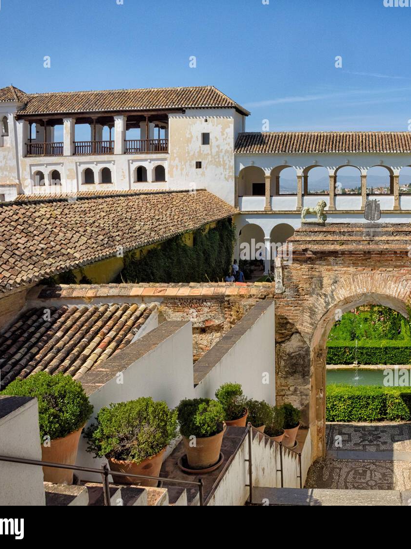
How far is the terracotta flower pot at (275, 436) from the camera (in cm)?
942.6
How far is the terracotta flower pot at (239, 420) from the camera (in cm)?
725.8
